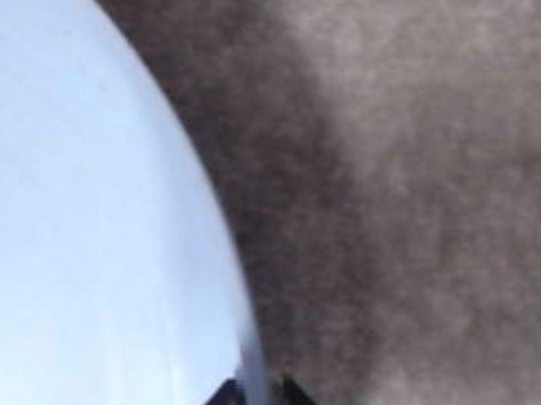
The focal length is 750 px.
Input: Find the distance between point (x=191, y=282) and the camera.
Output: Around 13.9 centimetres
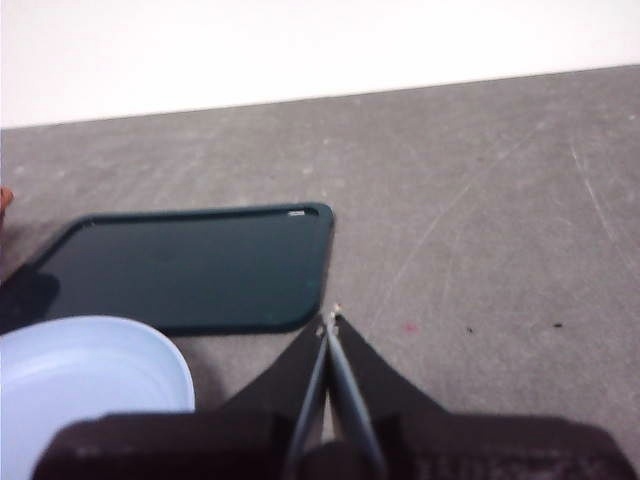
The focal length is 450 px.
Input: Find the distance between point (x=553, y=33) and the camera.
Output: Around 65.9 centimetres
